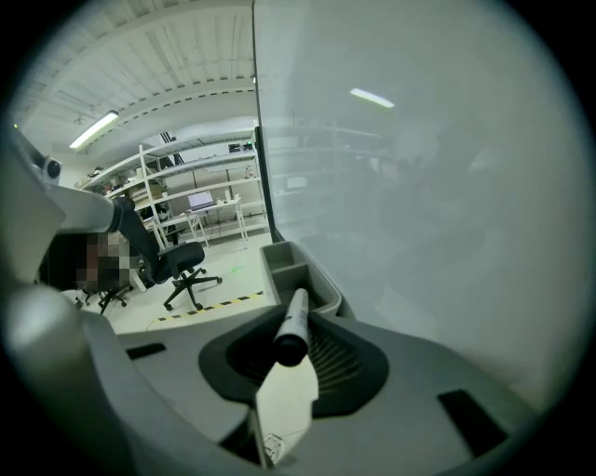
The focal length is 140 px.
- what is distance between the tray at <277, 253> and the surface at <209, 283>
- 171.9 cm
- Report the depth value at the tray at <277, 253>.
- 26.1 cm
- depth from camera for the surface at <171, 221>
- 205.5 cm
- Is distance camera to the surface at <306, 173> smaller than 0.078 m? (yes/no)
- no
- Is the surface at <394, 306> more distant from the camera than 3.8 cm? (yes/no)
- yes
